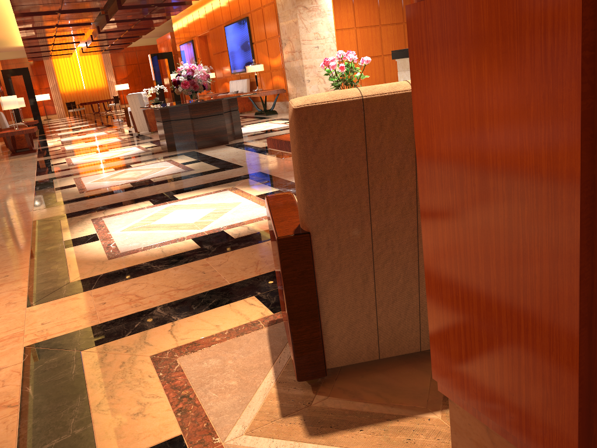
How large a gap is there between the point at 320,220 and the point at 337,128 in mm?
280

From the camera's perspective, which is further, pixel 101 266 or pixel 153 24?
pixel 153 24

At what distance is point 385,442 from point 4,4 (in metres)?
19.1

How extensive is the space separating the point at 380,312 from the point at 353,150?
56 centimetres

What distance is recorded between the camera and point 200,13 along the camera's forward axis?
58.6 ft

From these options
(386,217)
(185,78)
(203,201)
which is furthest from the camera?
(185,78)

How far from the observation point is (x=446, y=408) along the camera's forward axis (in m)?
1.55

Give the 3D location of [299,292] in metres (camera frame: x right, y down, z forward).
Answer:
(0.00, 0.28, 1.60)

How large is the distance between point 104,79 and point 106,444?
34391 millimetres

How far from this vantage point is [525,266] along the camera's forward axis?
0.80 m

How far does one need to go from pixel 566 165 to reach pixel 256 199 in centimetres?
383

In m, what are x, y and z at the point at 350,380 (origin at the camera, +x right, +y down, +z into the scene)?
(0.18, 0.60, 1.76)

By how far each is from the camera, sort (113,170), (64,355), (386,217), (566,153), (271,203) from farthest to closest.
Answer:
(113,170), (64,355), (271,203), (386,217), (566,153)

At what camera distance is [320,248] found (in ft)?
5.14

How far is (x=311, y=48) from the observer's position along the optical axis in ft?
39.7

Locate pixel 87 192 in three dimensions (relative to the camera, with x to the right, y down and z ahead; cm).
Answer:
(-239, -12, 583)

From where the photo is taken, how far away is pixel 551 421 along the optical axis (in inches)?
32.3

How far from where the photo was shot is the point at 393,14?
14.2 meters

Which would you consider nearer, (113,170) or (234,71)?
(113,170)

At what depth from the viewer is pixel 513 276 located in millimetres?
824

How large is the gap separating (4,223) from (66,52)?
23.7 metres

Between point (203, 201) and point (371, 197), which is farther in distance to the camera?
point (203, 201)

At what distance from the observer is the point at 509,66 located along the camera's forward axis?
74 cm
